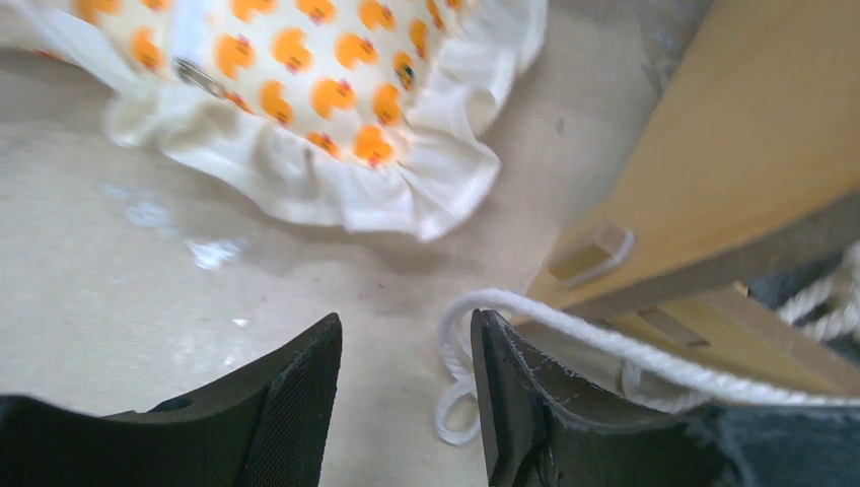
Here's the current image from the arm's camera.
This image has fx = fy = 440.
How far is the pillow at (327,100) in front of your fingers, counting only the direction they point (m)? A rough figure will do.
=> 0.07 m
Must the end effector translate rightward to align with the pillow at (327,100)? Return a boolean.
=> false
